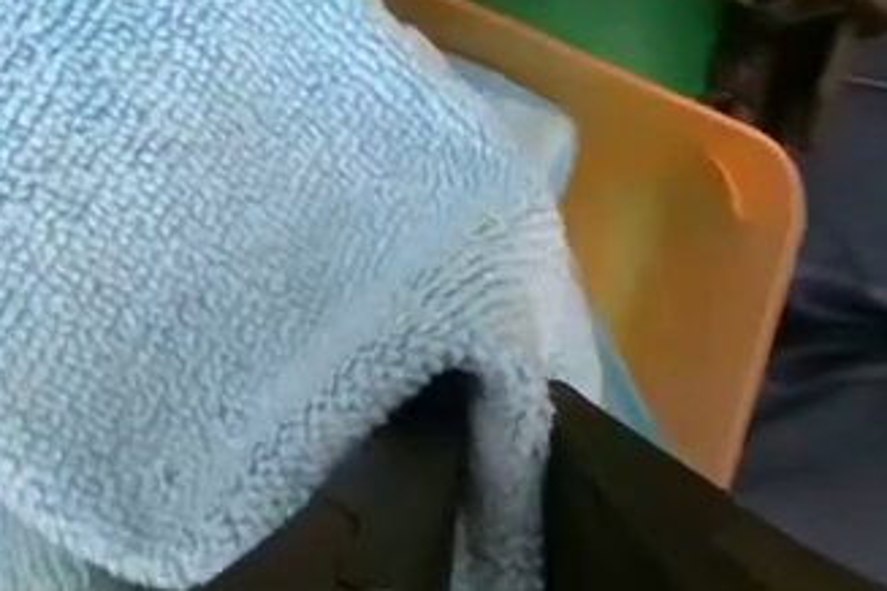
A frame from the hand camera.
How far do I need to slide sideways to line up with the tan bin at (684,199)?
right 7 centimetres
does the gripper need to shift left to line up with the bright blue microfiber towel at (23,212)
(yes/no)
yes
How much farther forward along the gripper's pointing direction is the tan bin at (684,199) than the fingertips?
13 centimetres
